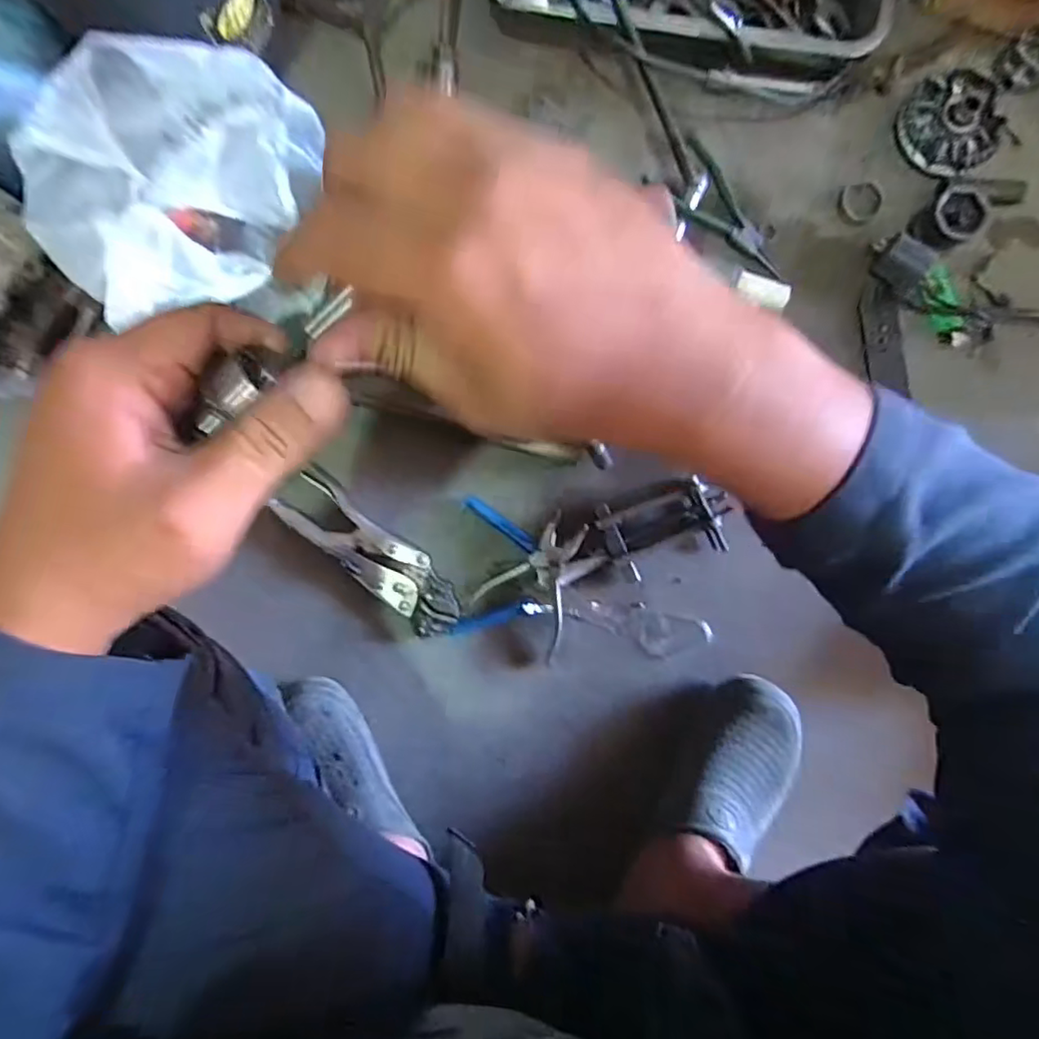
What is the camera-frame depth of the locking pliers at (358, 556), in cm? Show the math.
Edges: (291, 486), (456, 623)
Actual size across the view: about 21.0 cm
Apparent size = sqrt((456 - 291)^2 + (623 - 486)^2) = 214 px
Focal length: about 600 px
Distance from the camera = focal length * actual size / apparent size = 600 * 21.0 / 214 = 58.9 cm
